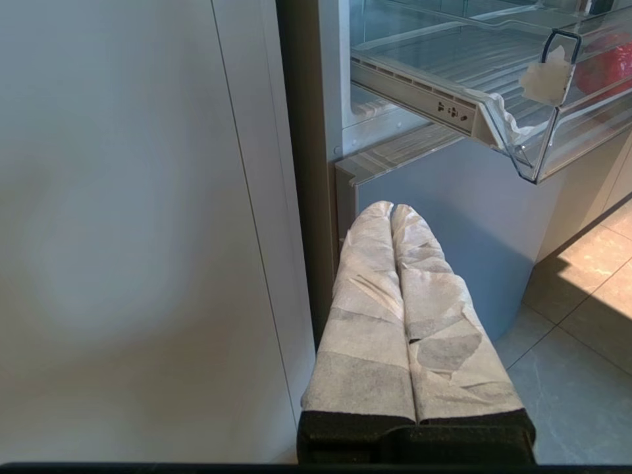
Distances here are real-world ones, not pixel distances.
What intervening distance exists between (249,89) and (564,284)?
4.332ft

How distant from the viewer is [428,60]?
2.022 feet

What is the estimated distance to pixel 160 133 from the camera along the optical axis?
43.9cm

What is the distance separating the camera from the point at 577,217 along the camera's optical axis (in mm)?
1402

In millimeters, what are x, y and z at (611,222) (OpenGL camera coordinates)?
(1152, 57, -1590)

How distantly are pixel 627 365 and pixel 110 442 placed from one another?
50.51 inches

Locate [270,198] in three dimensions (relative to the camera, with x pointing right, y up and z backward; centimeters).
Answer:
(-5.9, 5.0, -56.3)

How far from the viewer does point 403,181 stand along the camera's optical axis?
1.828 ft

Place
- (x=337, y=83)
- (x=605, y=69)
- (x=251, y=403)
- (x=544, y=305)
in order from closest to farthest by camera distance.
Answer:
(x=605, y=69) → (x=337, y=83) → (x=251, y=403) → (x=544, y=305)

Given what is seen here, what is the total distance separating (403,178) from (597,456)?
922 millimetres

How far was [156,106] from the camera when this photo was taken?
0.424 metres

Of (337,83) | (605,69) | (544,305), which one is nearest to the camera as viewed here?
(605,69)

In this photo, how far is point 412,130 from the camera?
612mm

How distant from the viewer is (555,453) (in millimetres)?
990

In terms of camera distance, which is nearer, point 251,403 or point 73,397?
point 73,397

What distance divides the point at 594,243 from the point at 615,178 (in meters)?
0.247

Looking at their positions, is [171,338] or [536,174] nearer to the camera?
[536,174]

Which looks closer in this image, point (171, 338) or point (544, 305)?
point (171, 338)

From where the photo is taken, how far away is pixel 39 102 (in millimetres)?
371

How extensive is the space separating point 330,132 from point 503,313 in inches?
32.61

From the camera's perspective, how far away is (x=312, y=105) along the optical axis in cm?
52.4

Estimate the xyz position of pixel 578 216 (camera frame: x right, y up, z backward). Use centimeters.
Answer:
(88.7, 7.2, -139.3)

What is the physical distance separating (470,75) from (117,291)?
1.858ft
